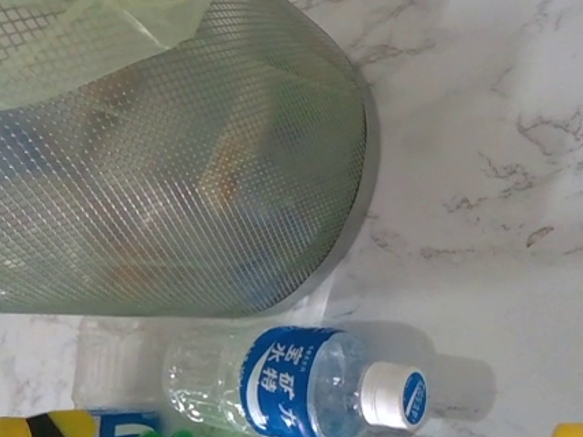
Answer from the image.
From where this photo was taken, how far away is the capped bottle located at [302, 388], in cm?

25.9

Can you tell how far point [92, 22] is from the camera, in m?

0.176

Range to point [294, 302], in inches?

13.9

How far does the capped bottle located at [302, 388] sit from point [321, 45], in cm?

19.3

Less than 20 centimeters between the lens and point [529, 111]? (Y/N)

N

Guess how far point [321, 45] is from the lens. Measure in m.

0.317

